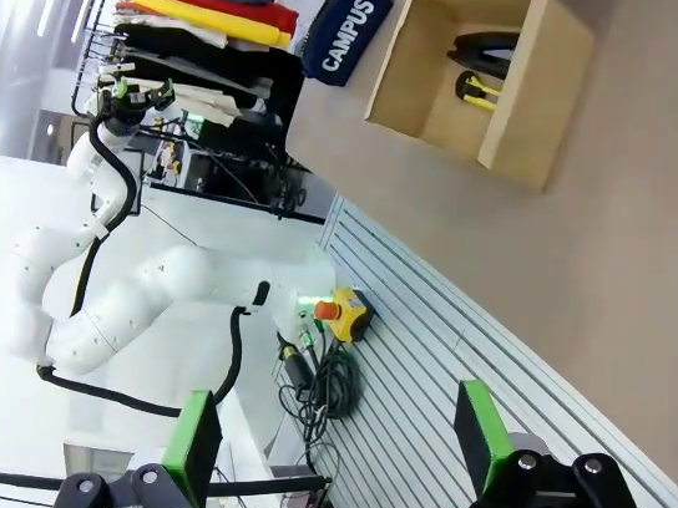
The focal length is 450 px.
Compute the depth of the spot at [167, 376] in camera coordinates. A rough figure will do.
133 centimetres

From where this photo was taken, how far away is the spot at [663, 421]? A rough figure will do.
27 centimetres

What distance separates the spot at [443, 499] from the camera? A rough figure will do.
62 centimetres

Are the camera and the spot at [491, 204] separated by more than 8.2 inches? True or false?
True

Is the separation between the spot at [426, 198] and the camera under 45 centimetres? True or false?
False

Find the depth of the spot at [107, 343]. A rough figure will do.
74 centimetres

